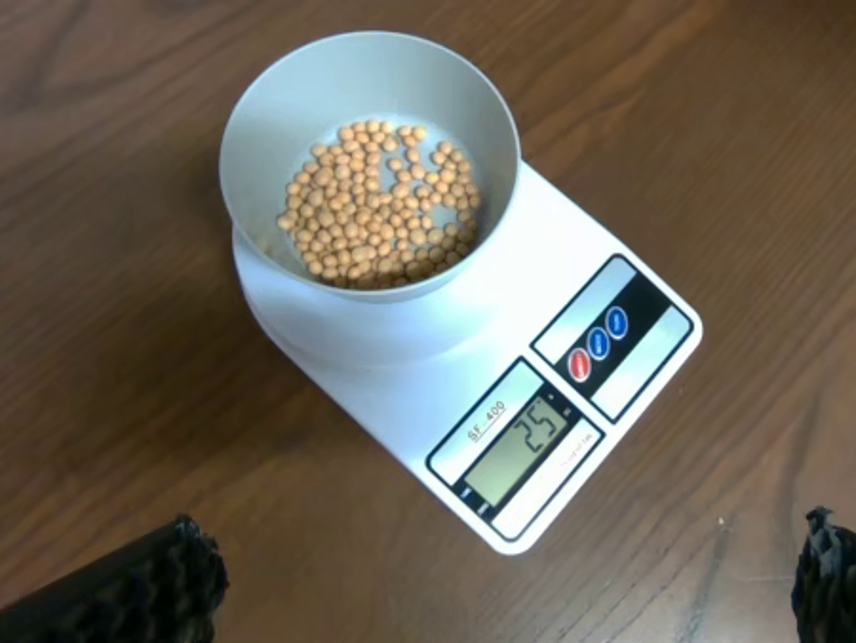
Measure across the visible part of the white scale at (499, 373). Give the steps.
Real span ~ 15.1 cm
Edges: (354, 419), (561, 196)
Apparent span = sqrt((561 - 354)**2 + (419 - 196)**2) = 304 px
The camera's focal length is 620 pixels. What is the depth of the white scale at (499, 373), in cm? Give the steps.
Depth = focal length * real span / apparent span = 620 * 15.1 / 304 = 30.8 cm
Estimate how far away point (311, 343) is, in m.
0.263
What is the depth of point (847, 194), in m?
0.356
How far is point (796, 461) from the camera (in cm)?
31.2
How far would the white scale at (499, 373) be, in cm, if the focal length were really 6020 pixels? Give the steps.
Depth = focal length * real span / apparent span = 6020 * 15.1 / 304 = 299.0 cm
